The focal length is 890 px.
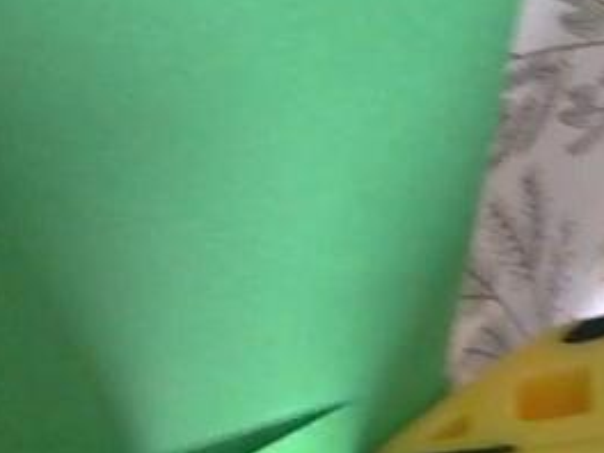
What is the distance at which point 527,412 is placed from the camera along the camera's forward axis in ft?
0.44

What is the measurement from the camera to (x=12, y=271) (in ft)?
0.24

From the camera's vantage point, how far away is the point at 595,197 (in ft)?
0.54

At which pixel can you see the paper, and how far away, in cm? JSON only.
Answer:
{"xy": [126, 30], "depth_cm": 7.7}

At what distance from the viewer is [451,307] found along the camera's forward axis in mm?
136

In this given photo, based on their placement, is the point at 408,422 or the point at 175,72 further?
the point at 408,422

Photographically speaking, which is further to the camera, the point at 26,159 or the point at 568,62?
the point at 568,62

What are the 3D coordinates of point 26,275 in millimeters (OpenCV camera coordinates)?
(-24, 4, 76)

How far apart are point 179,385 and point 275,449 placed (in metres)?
0.02

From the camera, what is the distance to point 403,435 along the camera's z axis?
13.2cm

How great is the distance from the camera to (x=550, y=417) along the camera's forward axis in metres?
0.13

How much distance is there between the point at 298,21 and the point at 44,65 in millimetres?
32

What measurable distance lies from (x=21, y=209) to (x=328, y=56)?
0.134ft

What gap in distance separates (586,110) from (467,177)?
36 mm

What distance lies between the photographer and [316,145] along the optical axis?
0.10 m

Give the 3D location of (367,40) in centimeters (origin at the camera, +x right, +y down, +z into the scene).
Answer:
(0.7, -2.1, 10.4)

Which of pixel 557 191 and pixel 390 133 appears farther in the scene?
pixel 557 191

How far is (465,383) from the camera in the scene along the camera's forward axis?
14.7cm
